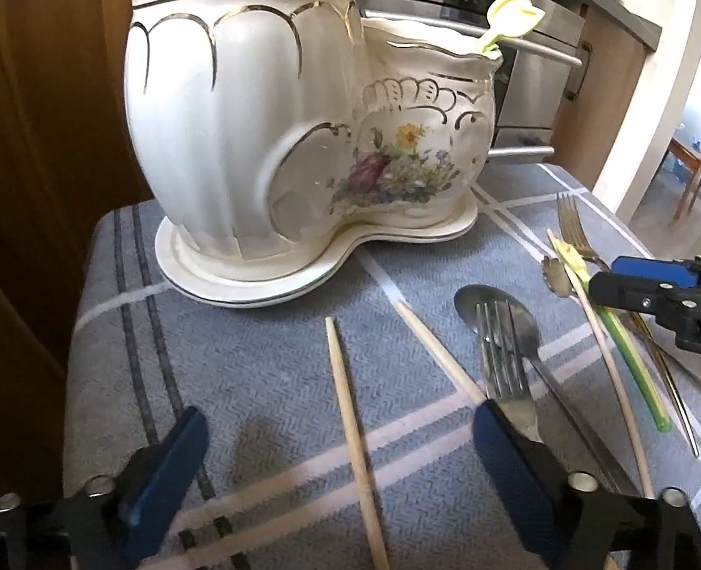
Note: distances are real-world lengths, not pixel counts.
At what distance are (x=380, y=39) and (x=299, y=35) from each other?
51 mm

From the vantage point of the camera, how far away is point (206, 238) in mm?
135

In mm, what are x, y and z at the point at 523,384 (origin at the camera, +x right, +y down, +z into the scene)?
(82, 46, 156)

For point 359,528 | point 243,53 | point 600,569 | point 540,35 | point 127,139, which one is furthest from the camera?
point 540,35

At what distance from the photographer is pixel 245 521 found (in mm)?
106

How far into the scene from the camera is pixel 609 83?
0.675 m

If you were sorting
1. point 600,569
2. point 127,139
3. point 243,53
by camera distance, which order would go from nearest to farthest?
point 600,569 → point 243,53 → point 127,139

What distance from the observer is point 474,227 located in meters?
0.236

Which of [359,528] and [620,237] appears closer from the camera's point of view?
[359,528]

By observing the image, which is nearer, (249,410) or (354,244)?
(249,410)

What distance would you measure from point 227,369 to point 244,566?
8.1 cm

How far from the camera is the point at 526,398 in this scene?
15.1 centimetres

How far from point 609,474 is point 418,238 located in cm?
15.3

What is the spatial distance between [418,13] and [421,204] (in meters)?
0.395

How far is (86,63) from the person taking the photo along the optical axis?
0.251 metres

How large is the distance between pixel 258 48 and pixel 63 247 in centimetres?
44.5

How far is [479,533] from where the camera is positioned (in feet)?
0.357

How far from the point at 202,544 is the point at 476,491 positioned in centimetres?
10.4

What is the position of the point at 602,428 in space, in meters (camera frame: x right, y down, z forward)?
(0.126, 0.068, 0.141)

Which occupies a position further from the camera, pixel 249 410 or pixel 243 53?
pixel 249 410

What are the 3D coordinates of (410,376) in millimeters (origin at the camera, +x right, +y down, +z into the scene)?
(26, 39, 155)

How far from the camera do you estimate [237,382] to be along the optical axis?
5.68 inches

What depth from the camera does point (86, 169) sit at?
328 mm
